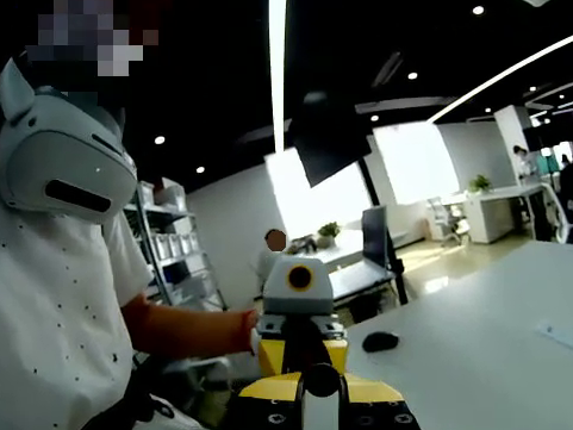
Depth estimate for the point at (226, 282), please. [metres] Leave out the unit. 4.28
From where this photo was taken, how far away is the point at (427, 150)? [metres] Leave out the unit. 4.61
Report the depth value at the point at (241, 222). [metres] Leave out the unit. 4.42
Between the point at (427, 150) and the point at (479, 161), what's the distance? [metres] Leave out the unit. 1.40
